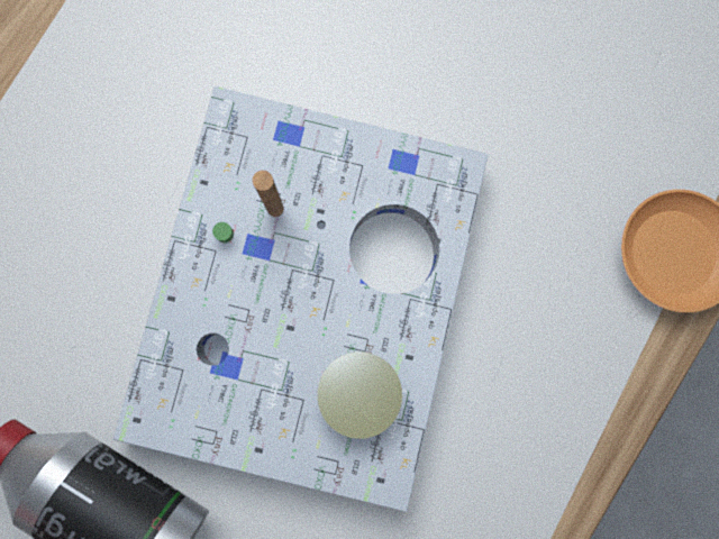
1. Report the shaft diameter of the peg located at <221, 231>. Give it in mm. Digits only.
11
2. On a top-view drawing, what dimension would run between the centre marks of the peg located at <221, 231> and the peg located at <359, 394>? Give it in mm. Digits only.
120
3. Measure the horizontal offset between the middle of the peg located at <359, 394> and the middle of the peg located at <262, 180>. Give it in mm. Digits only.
117
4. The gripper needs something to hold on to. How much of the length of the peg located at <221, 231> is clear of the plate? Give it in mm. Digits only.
9
